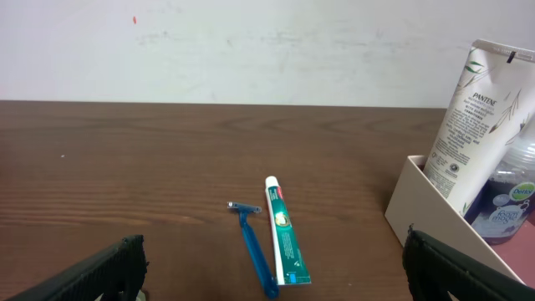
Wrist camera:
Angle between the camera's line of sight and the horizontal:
33 degrees
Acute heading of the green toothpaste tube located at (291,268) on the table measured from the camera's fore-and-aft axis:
11 degrees
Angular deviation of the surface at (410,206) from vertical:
2 degrees
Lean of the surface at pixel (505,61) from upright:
9 degrees
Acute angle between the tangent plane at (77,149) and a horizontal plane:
0 degrees
